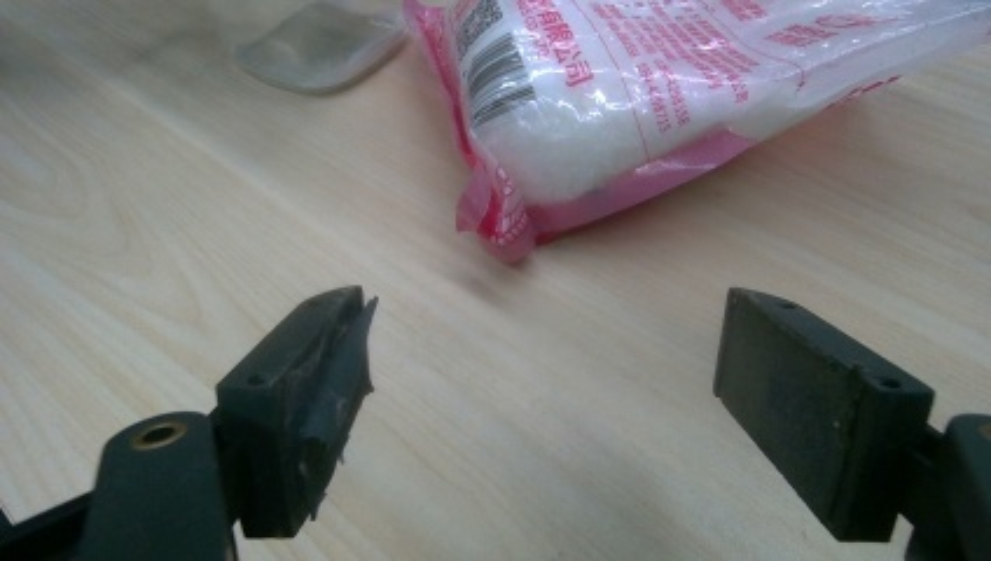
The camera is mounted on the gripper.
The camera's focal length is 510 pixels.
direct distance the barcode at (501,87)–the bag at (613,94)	0.032 m
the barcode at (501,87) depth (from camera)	0.149 m
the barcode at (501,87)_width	0.019 m
